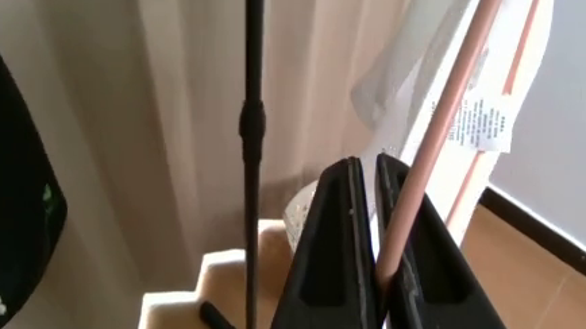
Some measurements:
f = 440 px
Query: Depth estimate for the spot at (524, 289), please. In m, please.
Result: 1.382
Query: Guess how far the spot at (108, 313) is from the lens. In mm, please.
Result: 1061
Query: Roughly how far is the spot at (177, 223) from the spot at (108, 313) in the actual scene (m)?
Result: 0.279
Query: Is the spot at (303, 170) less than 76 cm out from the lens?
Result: No
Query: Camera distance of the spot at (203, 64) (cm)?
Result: 90.7
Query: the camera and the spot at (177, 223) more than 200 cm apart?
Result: No
